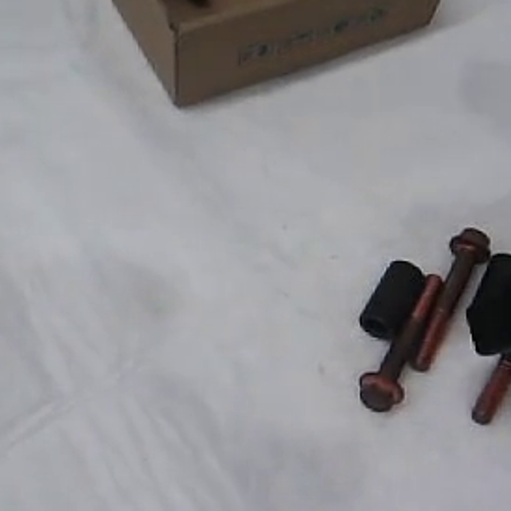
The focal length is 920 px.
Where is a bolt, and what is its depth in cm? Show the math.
Pixel: (472, 247)
Opposite edges: (439, 351), (475, 230)
Span in the image = √((475 − 439)² + (351 − 230)²) = 126 px
True span ≈ 5.9 cm
Depth = focal length × true span ÷ span in the image = 920 × 5.9 ÷ 126 = 43.1 cm
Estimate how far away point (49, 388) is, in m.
0.378
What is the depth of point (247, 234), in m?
0.424
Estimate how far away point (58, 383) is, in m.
0.380
